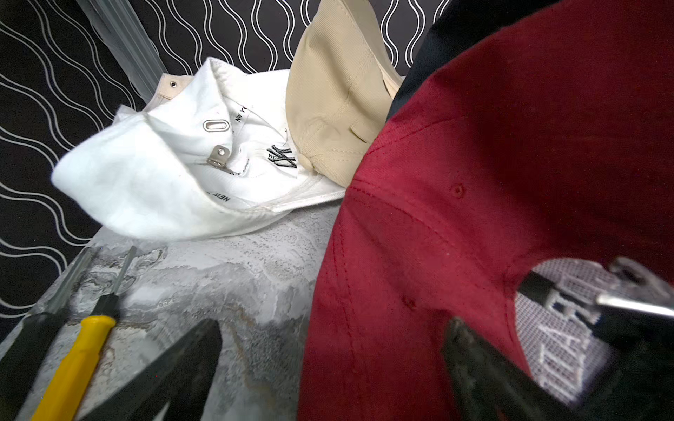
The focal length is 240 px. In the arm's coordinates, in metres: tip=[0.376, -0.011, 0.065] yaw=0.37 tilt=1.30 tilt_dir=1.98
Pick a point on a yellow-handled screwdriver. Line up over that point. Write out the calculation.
Yellow-handled screwdriver: pixel (57, 408)
Going straight down, the gripper lands at: (347, 373)
Gap right in the picture ≈ -0.169 m
Gap up in the picture ≈ -0.012 m
Picture right, in the arm's axes = (cos(yaw), sin(yaw)) = (cos(0.37), sin(0.37)) = (0.932, 0.362)
Picture up, in the arm's axes = (-sin(yaw), cos(yaw)) = (-0.362, 0.932)
Move = gap right * picture right + gap up * picture up = -0.169 * (0.932, 0.362) + (-0.012) * (-0.362, 0.932) = (-0.153, -0.072) m
Target = tip + move = (0.376, -0.011) + (-0.153, -0.072) = (0.223, -0.083) m
Length of the move = sqrt((-0.153)^2 + (-0.072)^2) = 0.169 m
Lined up to begin with (within 0.02 m)? 0.169 >= 0.02, so no
